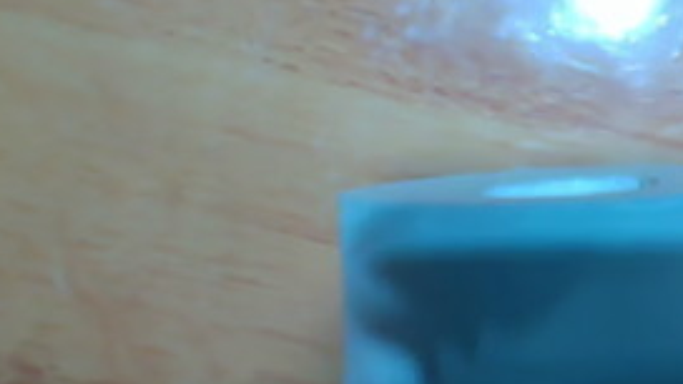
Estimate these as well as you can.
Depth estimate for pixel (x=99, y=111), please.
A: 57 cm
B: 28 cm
B
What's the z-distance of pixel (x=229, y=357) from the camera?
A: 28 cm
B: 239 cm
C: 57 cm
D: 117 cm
A
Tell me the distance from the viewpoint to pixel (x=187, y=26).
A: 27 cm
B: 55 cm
A
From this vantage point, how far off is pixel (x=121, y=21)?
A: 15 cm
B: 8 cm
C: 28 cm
C
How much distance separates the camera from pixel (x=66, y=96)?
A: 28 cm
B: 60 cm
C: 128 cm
A
